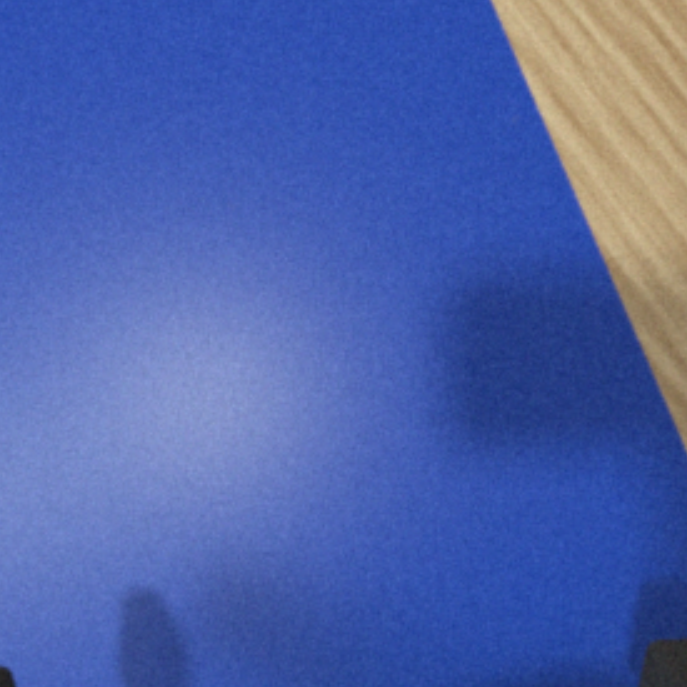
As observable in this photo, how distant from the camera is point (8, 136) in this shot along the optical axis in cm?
17.5

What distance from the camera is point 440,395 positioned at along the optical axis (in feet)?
0.55

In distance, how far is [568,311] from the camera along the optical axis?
0.17m

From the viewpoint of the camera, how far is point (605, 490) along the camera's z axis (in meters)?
0.17

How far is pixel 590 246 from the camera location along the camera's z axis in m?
0.17

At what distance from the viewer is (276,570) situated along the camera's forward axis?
0.17 meters

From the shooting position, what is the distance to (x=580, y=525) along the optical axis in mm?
165
